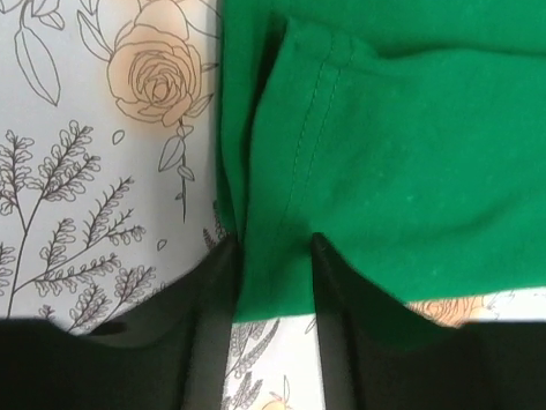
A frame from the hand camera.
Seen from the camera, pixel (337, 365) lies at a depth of 7.2 cm.
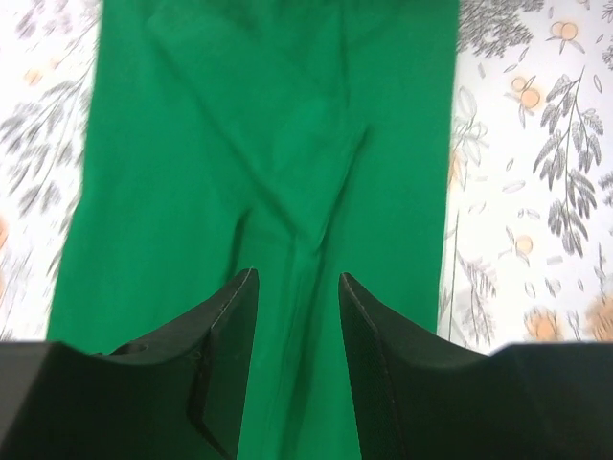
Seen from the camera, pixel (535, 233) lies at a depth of 21.7 cm.
